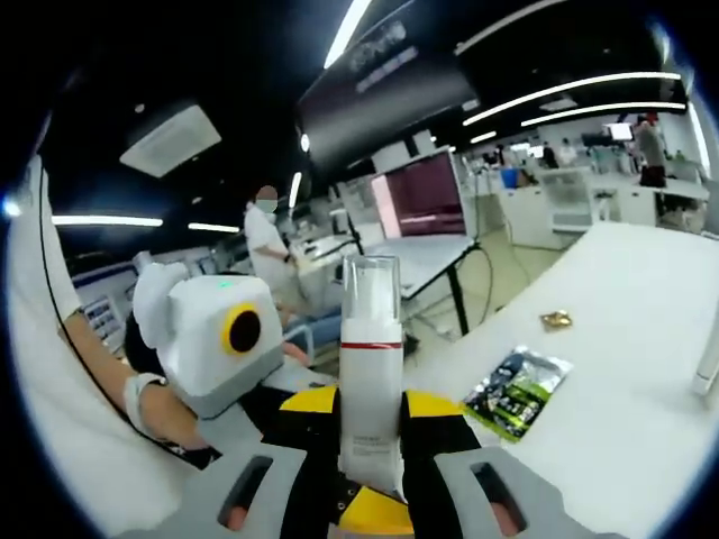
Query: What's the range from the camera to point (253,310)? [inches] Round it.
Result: The camera is 4 in from point (253,310).
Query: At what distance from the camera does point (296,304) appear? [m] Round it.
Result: 1.69 m from the camera.
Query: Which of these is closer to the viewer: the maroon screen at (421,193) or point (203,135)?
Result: Should be the maroon screen at (421,193).
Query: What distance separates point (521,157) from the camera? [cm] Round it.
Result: 353 cm, roughly.
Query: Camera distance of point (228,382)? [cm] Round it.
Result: It's roughly 10 cm from the lens.
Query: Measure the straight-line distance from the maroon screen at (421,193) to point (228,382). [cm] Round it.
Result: About 63 cm apart.
